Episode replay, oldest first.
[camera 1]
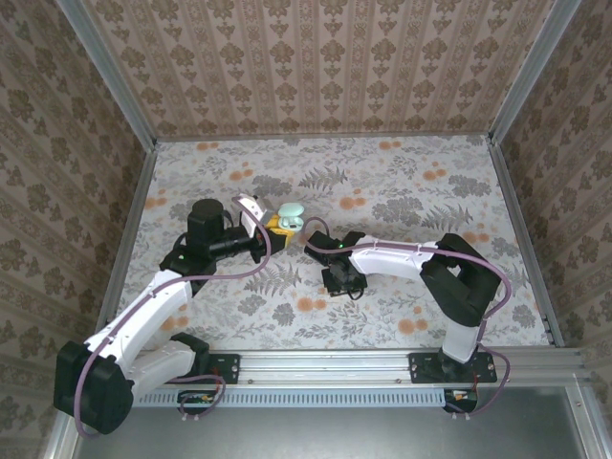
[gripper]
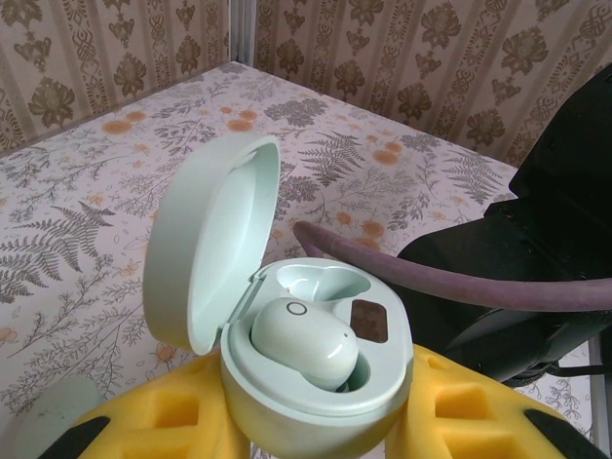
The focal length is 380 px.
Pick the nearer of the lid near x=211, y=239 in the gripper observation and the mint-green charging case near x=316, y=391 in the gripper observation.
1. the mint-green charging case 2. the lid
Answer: 1
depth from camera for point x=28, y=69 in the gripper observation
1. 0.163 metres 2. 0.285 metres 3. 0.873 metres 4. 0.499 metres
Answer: 4
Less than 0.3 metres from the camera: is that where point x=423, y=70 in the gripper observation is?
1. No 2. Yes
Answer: 1
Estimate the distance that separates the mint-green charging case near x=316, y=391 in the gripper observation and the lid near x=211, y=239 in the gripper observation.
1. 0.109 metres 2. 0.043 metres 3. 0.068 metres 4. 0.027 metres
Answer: 2
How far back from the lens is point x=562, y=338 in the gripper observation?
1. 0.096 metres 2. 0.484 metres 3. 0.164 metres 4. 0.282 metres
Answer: 3
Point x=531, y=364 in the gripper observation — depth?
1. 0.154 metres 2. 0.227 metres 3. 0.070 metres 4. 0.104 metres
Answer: 1
